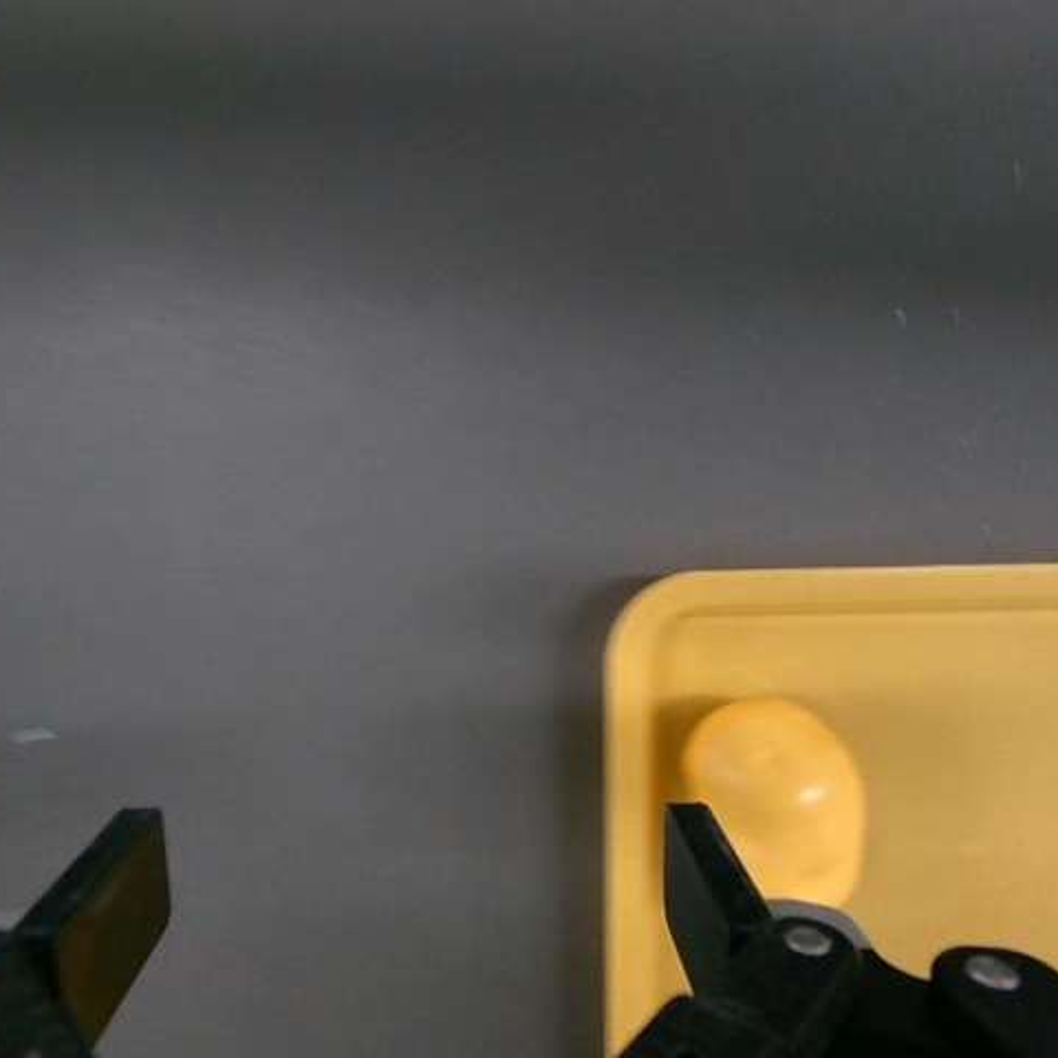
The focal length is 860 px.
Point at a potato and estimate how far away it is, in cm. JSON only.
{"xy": [772, 799], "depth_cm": 34.1}
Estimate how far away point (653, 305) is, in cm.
36.0
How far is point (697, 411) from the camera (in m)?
0.364
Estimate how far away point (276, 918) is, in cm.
38.8
